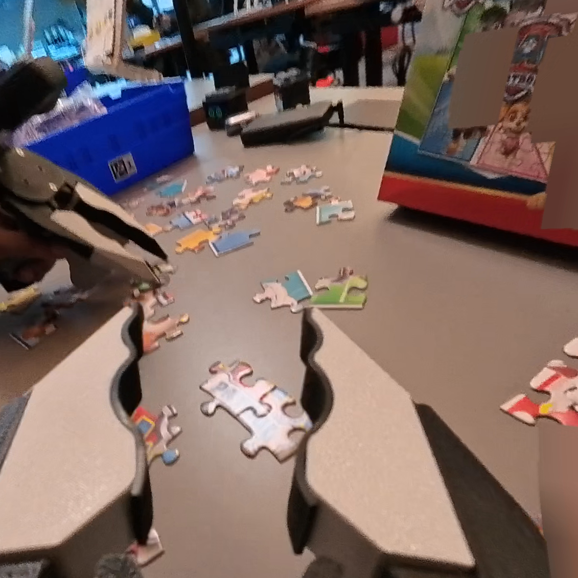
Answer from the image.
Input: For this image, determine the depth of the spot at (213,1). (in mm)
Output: 3971
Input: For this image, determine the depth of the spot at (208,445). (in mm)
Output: 211
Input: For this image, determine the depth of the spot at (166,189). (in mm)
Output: 578
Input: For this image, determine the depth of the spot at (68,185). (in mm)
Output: 353
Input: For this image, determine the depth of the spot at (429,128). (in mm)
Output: 350
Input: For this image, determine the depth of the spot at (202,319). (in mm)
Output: 310
